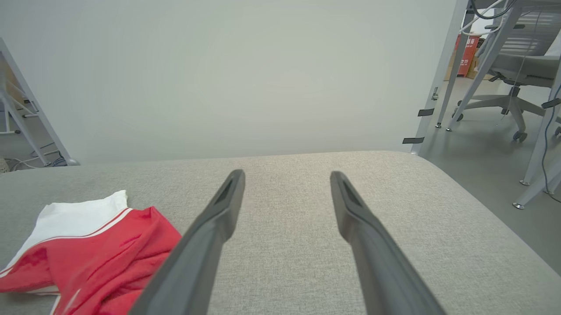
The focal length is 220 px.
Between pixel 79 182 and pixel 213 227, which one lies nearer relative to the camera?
pixel 213 227

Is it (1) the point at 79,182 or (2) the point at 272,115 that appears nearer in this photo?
(1) the point at 79,182

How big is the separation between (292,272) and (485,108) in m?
2.81

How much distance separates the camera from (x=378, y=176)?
40.0 cm

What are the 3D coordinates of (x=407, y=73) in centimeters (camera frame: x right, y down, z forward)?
(35.2, -22.8, 58.2)

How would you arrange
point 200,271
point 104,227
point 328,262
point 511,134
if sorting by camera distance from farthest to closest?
point 511,134, point 104,227, point 328,262, point 200,271

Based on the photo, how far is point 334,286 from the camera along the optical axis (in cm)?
22.7

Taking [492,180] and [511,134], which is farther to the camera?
[511,134]

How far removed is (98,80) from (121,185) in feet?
1.34

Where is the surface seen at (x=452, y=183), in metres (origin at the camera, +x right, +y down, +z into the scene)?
(0.325, 0.051, 0.395)

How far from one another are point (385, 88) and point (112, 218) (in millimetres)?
681

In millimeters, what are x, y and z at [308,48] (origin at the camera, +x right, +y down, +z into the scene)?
(75, -278, 551)

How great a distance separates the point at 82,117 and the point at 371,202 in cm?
85.0

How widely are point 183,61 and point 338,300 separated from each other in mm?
619

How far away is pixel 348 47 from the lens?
548 mm

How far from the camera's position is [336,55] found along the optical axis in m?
0.56

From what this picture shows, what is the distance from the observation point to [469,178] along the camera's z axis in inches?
46.68

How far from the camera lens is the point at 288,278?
0.770ft

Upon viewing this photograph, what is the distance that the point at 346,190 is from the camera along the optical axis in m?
0.09

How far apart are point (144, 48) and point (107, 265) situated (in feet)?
1.79

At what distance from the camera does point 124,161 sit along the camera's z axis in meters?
0.74

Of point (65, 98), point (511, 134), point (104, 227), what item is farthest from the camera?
point (511, 134)

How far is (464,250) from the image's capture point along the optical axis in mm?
262
